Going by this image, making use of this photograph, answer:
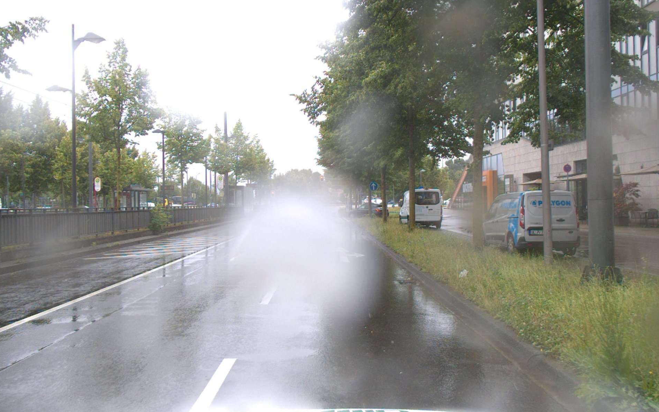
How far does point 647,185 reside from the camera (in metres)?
28.6

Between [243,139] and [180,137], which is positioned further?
[243,139]

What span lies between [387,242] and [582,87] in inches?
358

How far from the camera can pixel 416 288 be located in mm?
13825

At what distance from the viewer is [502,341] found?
21.5 ft

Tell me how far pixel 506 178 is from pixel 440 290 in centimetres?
4060

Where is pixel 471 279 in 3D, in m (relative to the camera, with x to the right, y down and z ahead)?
(2.36, 1.17, 9.32)

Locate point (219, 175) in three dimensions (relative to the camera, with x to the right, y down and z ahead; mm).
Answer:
(-8549, -2254, 43739)

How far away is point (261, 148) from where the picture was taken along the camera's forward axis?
6351 cm

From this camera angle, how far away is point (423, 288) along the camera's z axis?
12.0 metres

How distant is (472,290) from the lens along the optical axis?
340 inches

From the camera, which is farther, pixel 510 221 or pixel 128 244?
pixel 128 244

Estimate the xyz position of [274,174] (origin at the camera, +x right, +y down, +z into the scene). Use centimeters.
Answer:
(-707, -385, 7214)

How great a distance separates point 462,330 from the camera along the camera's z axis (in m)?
9.46

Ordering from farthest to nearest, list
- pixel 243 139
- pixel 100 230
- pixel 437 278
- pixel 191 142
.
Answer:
pixel 243 139 → pixel 191 142 → pixel 100 230 → pixel 437 278

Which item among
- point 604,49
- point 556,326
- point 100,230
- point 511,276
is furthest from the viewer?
point 100,230

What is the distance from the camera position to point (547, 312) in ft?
20.4

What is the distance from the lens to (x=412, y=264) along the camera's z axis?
13.6 metres

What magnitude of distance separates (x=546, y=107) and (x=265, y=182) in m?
60.0

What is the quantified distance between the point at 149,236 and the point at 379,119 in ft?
35.4

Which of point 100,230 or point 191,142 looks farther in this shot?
point 191,142

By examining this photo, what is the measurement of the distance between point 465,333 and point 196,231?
22833 millimetres

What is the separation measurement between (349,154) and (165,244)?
16.2 metres
